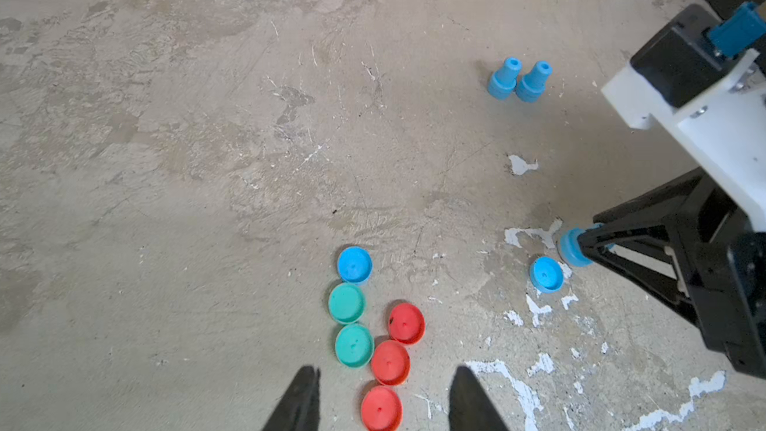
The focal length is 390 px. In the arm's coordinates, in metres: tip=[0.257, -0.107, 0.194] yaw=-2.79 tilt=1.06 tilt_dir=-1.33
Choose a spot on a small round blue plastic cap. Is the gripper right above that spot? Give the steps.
Small round blue plastic cap: at (355, 262)
Spot straight below the gripper: (329, 423)
Offset right in the picture: about 0.011 m
Offset up in the picture: about 0.096 m
Picture right, in the arm's axes = (cos(yaw), sin(yaw)) = (cos(-2.79), sin(-2.79)) = (-0.939, -0.344)
Picture up, in the arm's axes = (-sin(yaw), cos(yaw)) = (0.344, -0.939)
Move = offset right * picture right + offset up * picture up = 0.011 * (-0.939, -0.344) + 0.096 * (0.344, -0.939) = (0.023, -0.094) m
Goal = tip + move = (0.257, -0.107) + (0.023, -0.094) = (0.280, -0.201) m
Distance to move = sqrt(0.023^2 + (-0.094)^2) = 0.097 m
Lined up (within 0.02 m)? 0.097 >= 0.02, so no
